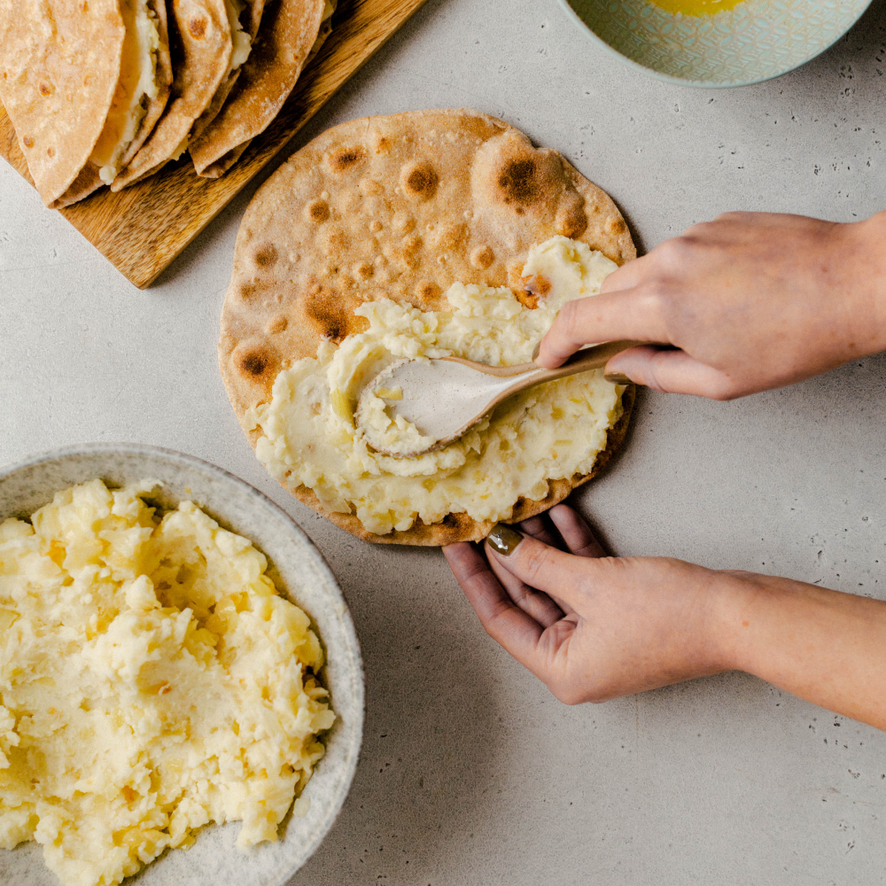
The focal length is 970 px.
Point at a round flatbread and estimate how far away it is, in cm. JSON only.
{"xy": [400, 252], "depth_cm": 49.5}
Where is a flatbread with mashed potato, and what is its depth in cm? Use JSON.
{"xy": [417, 294], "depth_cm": 49.5}
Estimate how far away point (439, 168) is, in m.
0.495
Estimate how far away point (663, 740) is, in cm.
52.1
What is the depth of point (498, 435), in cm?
48.8
